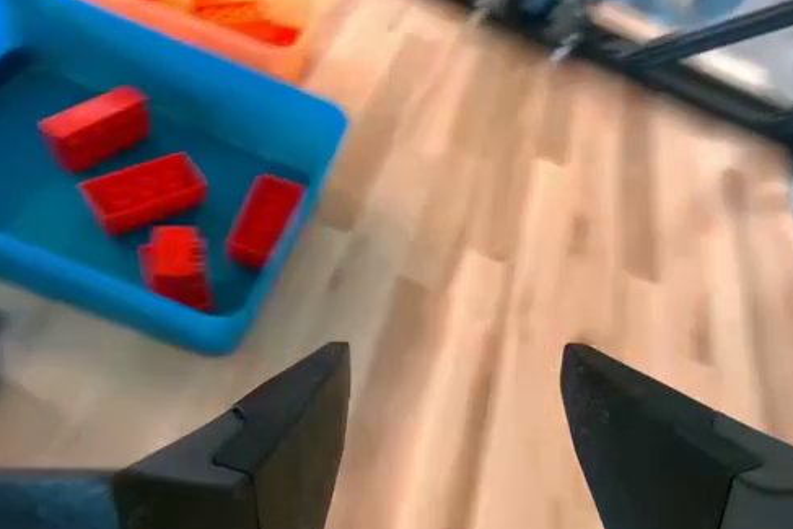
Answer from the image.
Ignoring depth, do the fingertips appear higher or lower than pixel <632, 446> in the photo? Higher.
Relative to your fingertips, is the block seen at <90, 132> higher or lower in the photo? Higher.
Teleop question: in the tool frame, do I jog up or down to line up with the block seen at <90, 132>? Up.
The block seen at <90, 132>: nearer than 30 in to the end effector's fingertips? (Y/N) Y.
